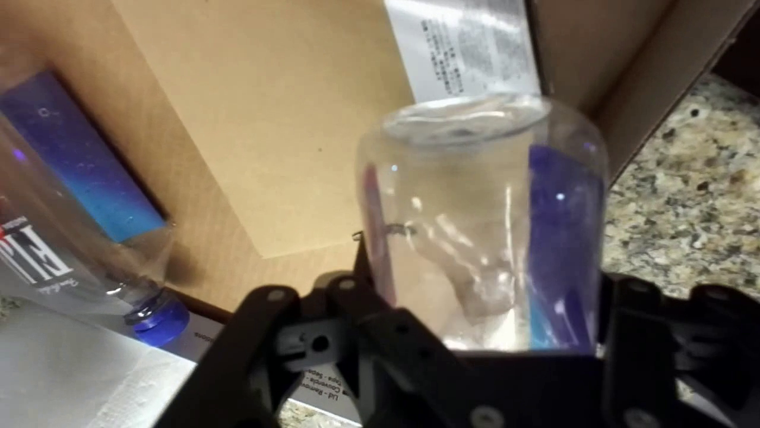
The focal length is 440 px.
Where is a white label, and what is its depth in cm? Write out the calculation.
Position in the image: (469, 47)
Opposite edges: (399, 51), (531, 41)
Span in the image = sqrt((531 - 399)**2 + (51 - 41)**2) = 132 px
True span ~ 5.2 cm
Distance = focal length * true span / span in the image = 440 * 5.2 / 132 = 17.3 cm
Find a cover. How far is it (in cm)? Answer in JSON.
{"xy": [137, 107], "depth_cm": 23.8}
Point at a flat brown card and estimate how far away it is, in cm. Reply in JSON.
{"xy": [285, 119], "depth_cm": 20.0}
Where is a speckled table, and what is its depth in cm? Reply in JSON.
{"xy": [682, 208], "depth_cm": 23.0}
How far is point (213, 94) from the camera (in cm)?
19.9
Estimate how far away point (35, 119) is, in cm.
21.4
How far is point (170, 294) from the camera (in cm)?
27.6
